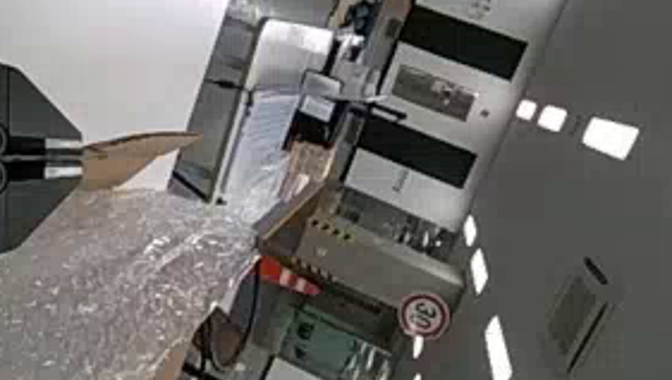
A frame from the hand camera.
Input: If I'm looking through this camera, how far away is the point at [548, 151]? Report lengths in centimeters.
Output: 673 cm
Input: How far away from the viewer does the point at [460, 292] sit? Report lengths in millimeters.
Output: 8208 mm
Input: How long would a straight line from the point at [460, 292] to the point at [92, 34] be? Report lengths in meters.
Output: 8.30 m
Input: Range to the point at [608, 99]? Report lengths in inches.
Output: 214 in
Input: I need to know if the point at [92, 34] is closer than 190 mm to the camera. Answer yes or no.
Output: No
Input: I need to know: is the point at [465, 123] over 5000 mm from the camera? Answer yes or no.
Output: Yes
